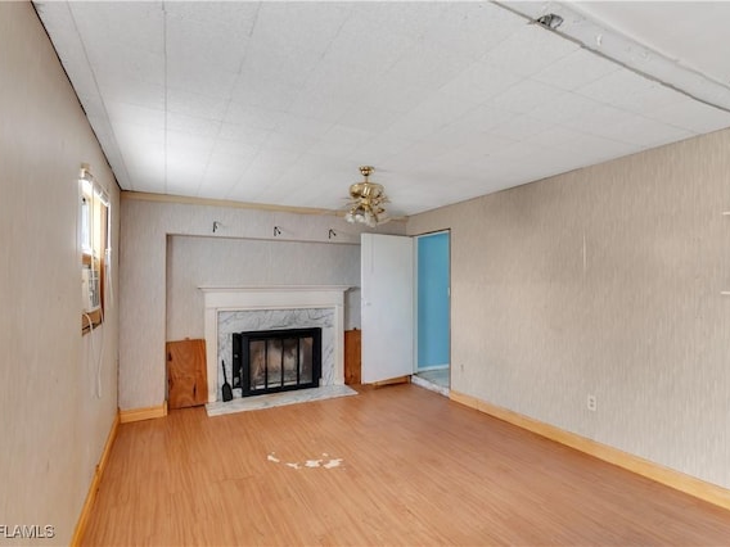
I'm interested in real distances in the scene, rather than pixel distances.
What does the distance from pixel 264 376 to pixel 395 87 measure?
382 centimetres

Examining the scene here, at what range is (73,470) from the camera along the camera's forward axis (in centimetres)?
200

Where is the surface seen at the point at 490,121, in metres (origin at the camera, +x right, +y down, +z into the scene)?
(0.71, -0.86, 2.19)

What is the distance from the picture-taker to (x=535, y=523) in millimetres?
2177

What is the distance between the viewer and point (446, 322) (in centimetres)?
591

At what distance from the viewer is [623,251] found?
280cm

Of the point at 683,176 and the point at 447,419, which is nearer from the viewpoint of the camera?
the point at 683,176

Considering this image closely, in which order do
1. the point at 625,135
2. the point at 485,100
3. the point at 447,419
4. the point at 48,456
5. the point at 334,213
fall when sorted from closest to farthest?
1. the point at 48,456
2. the point at 485,100
3. the point at 625,135
4. the point at 447,419
5. the point at 334,213

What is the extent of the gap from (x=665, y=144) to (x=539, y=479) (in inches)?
94.7

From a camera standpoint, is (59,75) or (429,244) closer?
(59,75)

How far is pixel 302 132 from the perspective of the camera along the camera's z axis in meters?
2.40

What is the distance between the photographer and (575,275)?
315 cm

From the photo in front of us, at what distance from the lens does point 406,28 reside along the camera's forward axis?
1.40 m

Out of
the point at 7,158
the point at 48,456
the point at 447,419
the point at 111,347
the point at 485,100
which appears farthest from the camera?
the point at 447,419

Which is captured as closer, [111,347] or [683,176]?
[683,176]

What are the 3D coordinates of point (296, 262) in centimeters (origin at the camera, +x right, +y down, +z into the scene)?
(-87, -14, 504)

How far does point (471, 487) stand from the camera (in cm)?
257

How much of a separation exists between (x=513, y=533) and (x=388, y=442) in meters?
1.38

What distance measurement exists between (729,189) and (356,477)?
297cm

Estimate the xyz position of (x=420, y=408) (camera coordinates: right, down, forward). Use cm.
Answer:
(61, 147, 424)

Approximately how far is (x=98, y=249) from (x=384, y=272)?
3111mm

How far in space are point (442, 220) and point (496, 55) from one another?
10.6ft

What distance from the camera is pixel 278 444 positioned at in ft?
10.8
